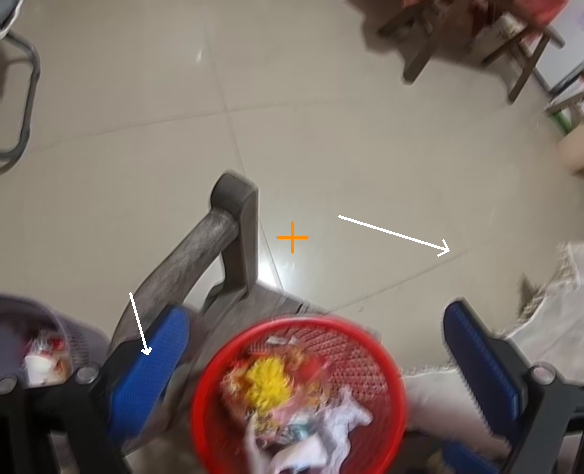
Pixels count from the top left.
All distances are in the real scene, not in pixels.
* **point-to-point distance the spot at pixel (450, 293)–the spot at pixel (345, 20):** 120.7 centimetres
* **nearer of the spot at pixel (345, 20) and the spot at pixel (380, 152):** the spot at pixel (380, 152)
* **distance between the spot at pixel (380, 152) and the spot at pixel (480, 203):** 44.2 centimetres
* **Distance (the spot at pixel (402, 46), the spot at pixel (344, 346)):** 141.6 centimetres
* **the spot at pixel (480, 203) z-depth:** 105.4 centimetres
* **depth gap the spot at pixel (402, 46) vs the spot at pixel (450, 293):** 36.3 centimetres
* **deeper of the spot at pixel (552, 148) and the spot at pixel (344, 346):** the spot at pixel (552, 148)
